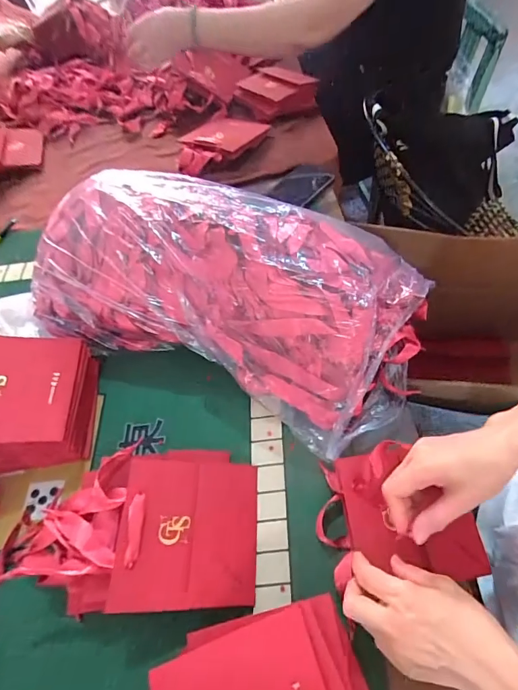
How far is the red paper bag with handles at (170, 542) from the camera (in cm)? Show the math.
Edges: (179, 450), (179, 611)
Real size ~ 16.9 cm
Size in pixels = 611 - 450 = 161 px
Focal length ~ 400 px
Depth = focal length * real size / size in pixels = 400 * 16.9 / 161 = 42.0 cm
